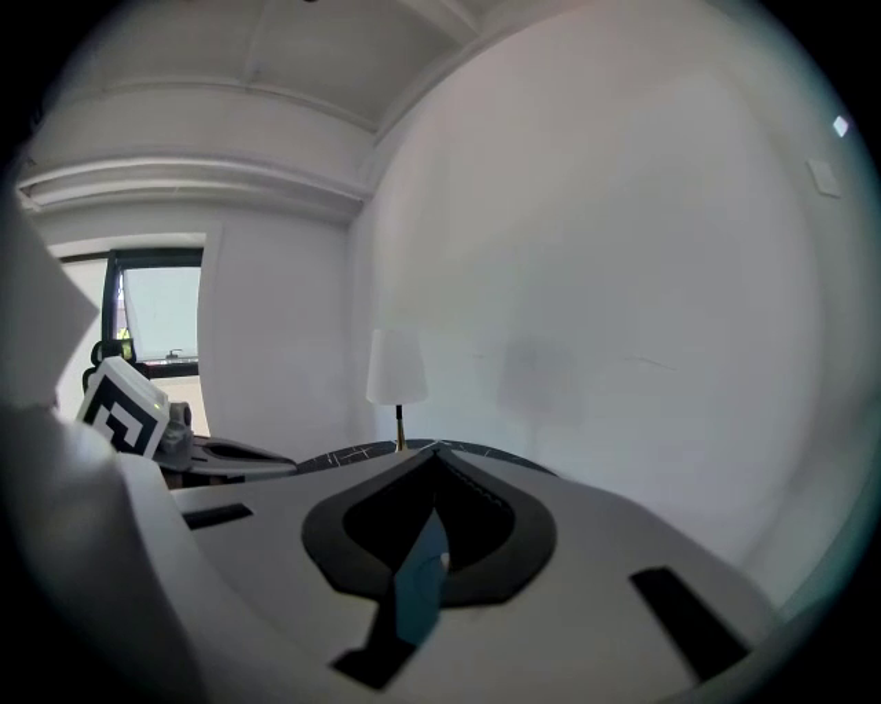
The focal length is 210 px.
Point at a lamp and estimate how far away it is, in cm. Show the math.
Position in the image: (395, 377)
Opposite edges: (368, 387), (427, 392)
Size in pixels = √((427 − 368)² + (392 − 387)²) = 59 px
True size ≈ 14.2 cm
Distance from the camera = focal length × true size / size in pixels = 210 × 14.2 / 59 = 50.5 cm
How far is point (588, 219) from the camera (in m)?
0.390
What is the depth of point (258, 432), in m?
1.147
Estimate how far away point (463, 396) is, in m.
0.712
